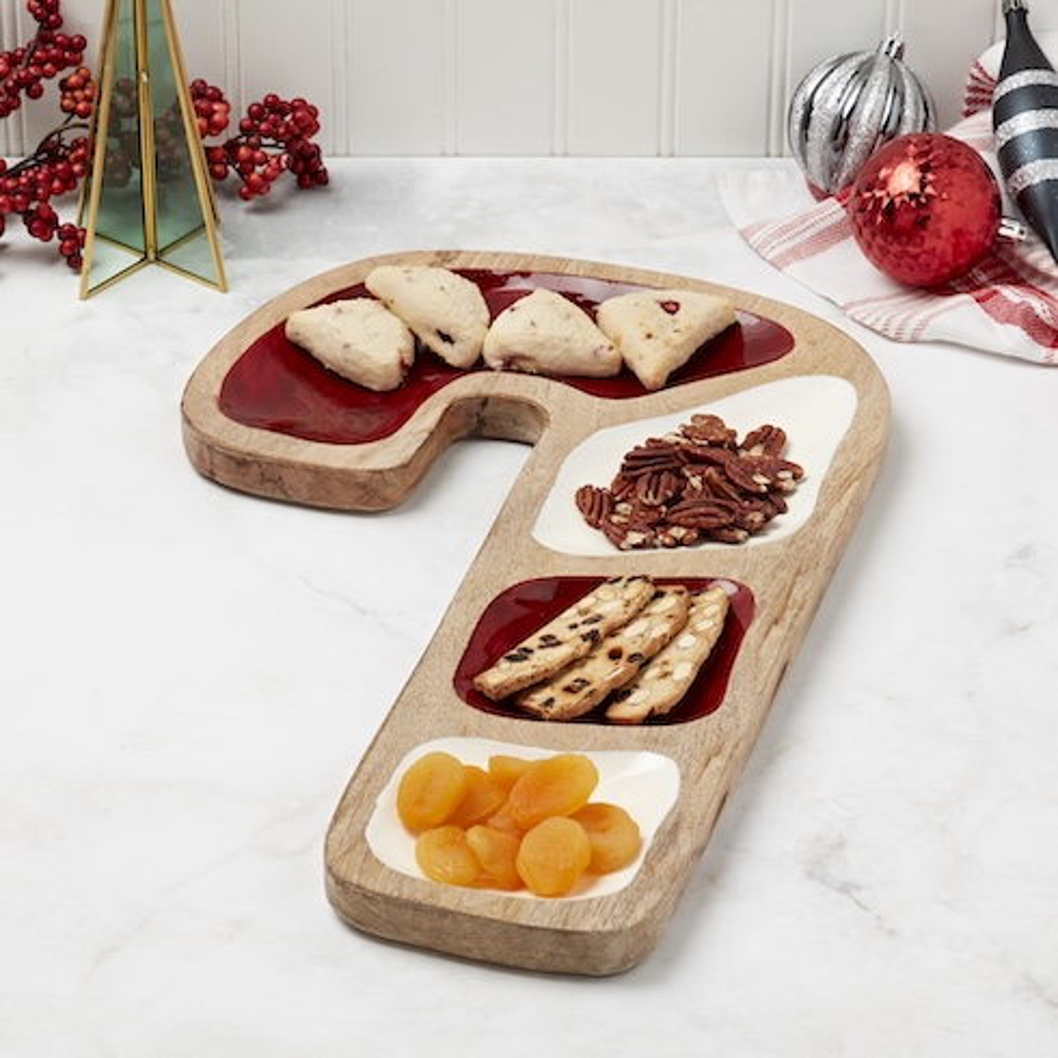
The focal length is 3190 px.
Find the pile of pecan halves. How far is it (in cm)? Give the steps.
Location: (694, 486)
Endpoints: (581, 514), (795, 463)
Span in the image = √((795 − 581)² + (514 − 463)²) = 220 px
Actual span ≈ 10.6 cm
Distance from the camera = focal length × actual span / span in the image = 3190 × 10.6 / 220 = 153.7 cm
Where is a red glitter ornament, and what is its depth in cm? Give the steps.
Location: (925, 208)
Endpoints: (873, 264), (979, 154)
Span in the image = √((979 − 873)² + (264 − 154)²) = 153 px
Actual span ≈ 8.3 cm
Distance from the camera = focal length × actual span / span in the image = 3190 × 8.3 / 153 = 173.1 cm
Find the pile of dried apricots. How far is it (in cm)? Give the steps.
Location: (512, 821)
Endpoints: (398, 808), (640, 838)
Span in the image = √((640 − 398)² + (838 − 808)²) = 244 px
Actual span ≈ 10.0 cm
Distance from the camera = focal length × actual span / span in the image = 3190 × 10.0 / 244 = 130.7 cm
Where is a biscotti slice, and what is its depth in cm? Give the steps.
Location: (566, 635)
Endpoints: (482, 692), (648, 579)
Span in the image = √((648 − 482)² + (692 − 579)²) = 201 px
Actual span ≈ 9.0 cm
Distance from the camera = focal length × actual span / span in the image = 3190 × 9.0 / 201 = 142.8 cm
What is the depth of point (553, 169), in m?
1.935
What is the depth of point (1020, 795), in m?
1.382
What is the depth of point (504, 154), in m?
1.947
